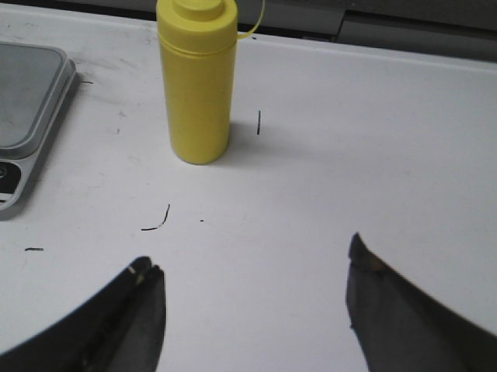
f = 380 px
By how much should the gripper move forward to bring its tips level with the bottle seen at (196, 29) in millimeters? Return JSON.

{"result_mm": 193}

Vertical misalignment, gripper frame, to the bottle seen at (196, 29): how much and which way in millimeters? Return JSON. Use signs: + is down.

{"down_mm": -74}

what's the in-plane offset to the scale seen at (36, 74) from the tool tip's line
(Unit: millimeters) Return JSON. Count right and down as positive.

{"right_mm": -224, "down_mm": -30}

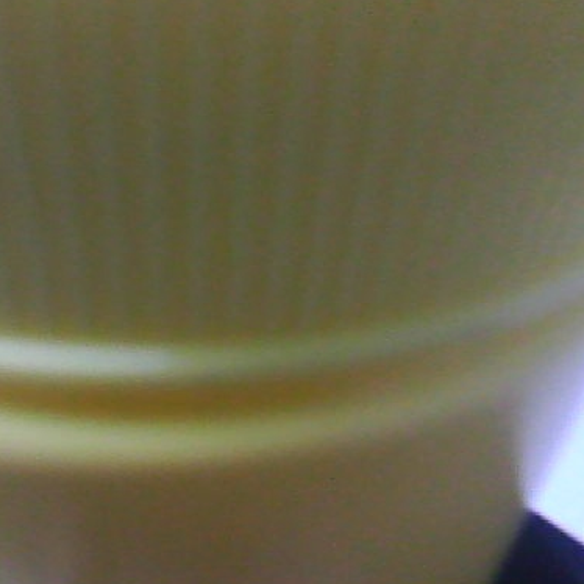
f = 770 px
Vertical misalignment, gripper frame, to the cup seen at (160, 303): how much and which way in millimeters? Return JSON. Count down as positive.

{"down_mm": -33}

